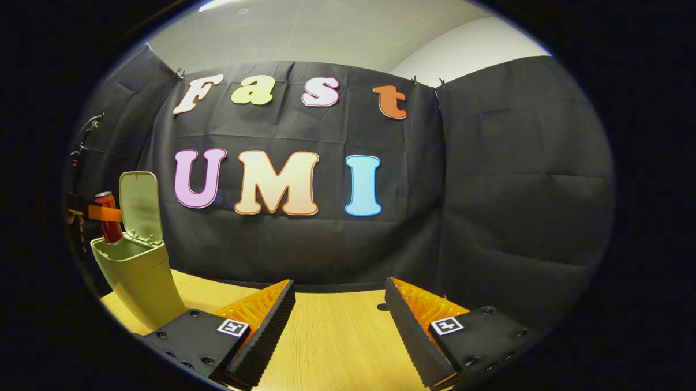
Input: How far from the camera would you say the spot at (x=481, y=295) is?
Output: 24.8 inches, roughly.
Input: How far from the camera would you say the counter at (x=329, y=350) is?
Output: 12.1 inches, roughly.
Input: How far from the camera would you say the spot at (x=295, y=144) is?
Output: 32.1 inches, roughly.
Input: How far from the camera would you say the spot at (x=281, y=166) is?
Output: 31.1 inches, roughly.
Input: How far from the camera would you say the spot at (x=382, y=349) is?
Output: 12.3 inches, roughly.
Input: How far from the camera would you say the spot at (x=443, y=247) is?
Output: 36.1 inches, roughly.
